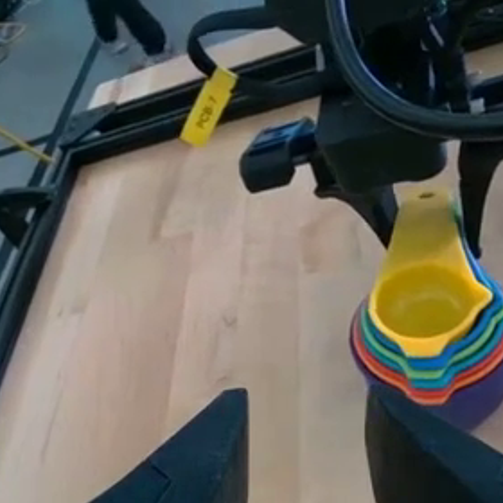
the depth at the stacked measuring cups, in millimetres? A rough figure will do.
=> It's roughly 276 millimetres from the lens.
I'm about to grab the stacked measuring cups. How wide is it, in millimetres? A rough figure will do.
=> About 74 millimetres across.
